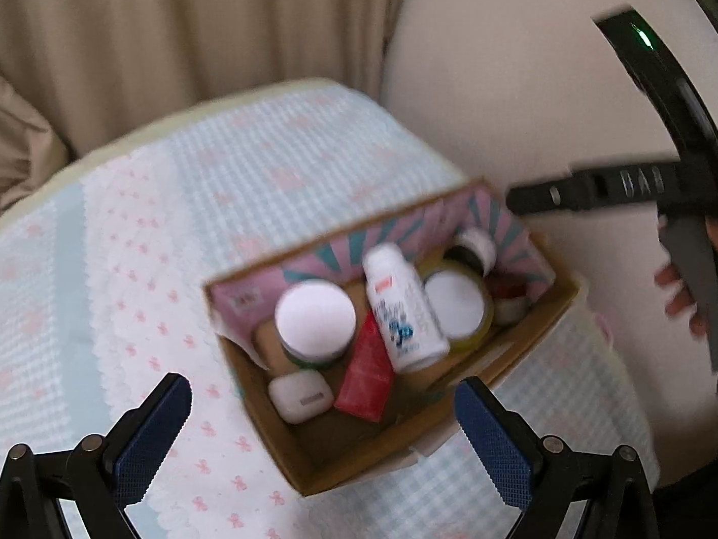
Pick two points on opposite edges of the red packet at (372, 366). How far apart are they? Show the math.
True span ≈ 4.2 cm
Opposite edges: (351, 359), (395, 374)
Span in the image = √((395 - 351)² + (374 - 359)²) = 46 px
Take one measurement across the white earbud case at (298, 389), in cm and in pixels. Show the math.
True span ≈ 4.6 cm
Opposite edges: (292, 373), (311, 419)
Span in the image = √((311 - 292)² + (419 - 373)²) = 50 px
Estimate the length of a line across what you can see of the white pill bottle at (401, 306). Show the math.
True span ≈ 5.1 cm
Opposite edges: (374, 317), (427, 296)
Span in the image = √((427 - 374)² + (317 - 296)²) = 57 px
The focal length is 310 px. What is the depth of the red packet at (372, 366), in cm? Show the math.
Depth = focal length × true span / span in the image = 310 × 4.2 / 46 = 28.3 cm
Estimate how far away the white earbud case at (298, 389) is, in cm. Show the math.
Depth = focal length × true span / span in the image = 310 × 4.6 / 50 = 28.5 cm
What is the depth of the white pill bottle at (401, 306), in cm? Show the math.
Depth = focal length × true span / span in the image = 310 × 5.1 / 57 = 27.7 cm
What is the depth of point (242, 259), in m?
0.383
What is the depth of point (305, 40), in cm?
55.5
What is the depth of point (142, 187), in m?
0.456
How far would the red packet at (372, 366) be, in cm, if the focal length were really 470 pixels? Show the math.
Depth = focal length × true span / span in the image = 470 × 4.2 / 46 = 42.9 cm
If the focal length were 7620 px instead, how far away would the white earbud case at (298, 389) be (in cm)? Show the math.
Depth = focal length × true span / span in the image = 7620 × 4.6 / 50 = 701.0 cm
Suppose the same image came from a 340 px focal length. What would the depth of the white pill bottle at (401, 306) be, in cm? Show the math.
Depth = focal length × true span / span in the image = 340 × 5.1 / 57 = 30.4 cm
